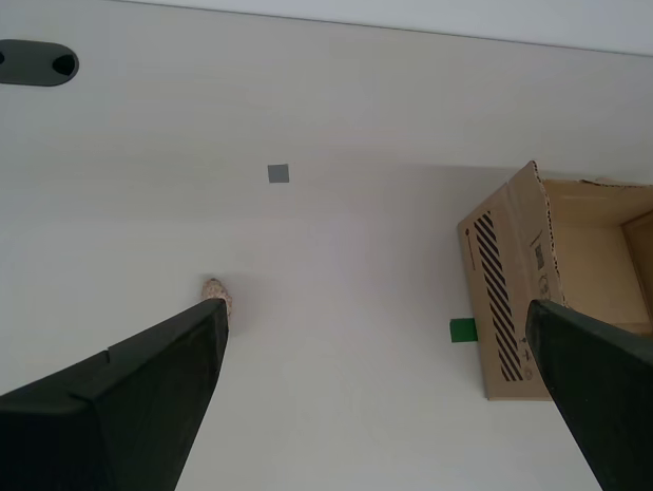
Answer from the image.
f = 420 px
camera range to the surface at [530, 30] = 59.3 cm
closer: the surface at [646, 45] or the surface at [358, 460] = The surface at [358, 460]
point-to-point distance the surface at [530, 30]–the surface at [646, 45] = 20.0 cm
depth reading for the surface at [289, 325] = 41.5 cm
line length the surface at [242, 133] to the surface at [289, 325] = 22.8 cm
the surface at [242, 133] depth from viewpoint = 48.4 cm
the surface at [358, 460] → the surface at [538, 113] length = 50.0 cm
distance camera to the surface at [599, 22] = 58.6 cm
